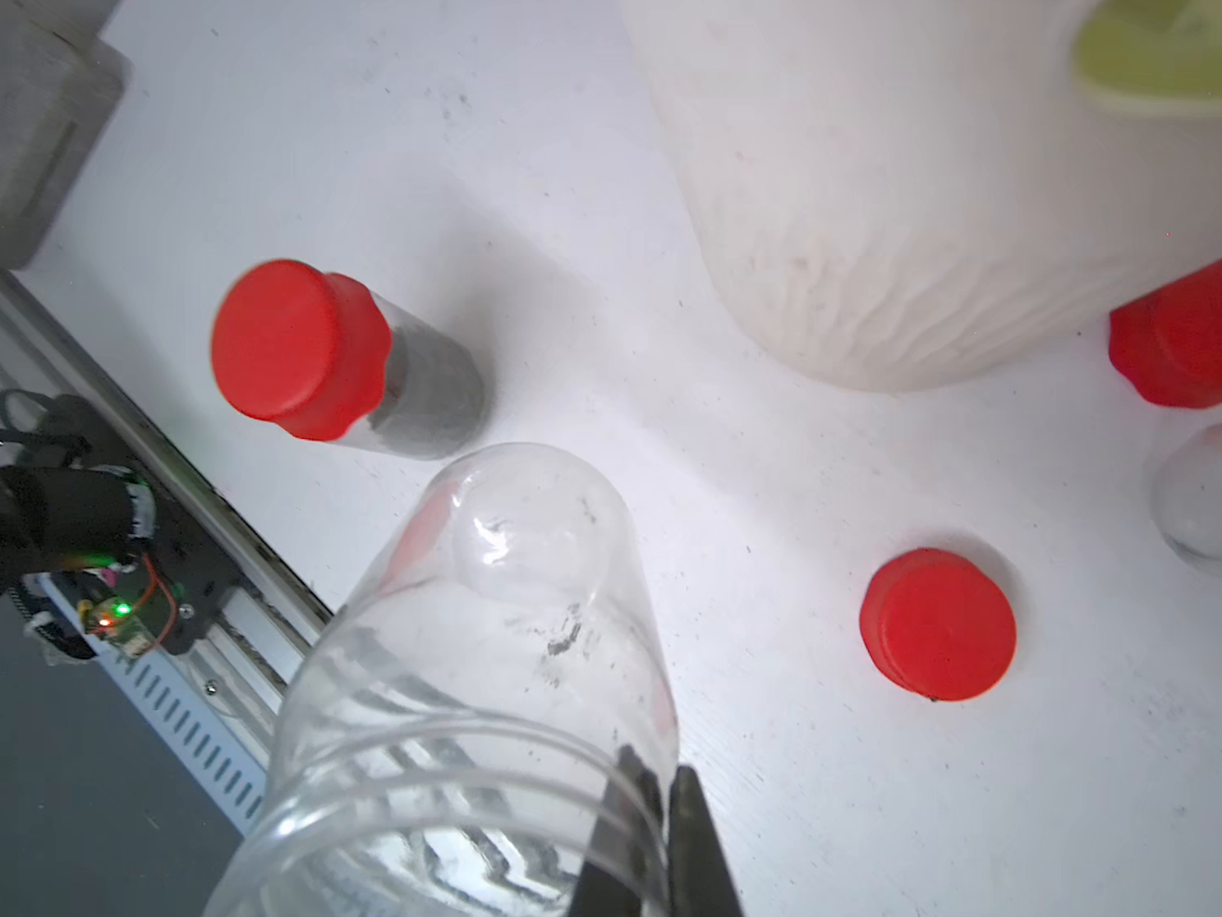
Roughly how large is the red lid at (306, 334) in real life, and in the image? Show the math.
Physical span: about 6.2 cm
Edge pixels: (279, 425), (324, 274)
Span in pixels = sqrt((324 - 279)^2 + (425 - 274)^2) = 158 px
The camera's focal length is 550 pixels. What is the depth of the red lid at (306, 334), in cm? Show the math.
Depth = focal length * physical span / span in pixels = 550 * 6.2 / 158 = 21.6 cm
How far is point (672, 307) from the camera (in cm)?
33.7
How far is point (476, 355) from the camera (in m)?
0.358
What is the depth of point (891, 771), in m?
0.302
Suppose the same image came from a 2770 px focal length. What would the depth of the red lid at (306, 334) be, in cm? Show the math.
Depth = focal length * physical span / span in pixels = 2770 * 6.2 / 158 = 108.7 cm
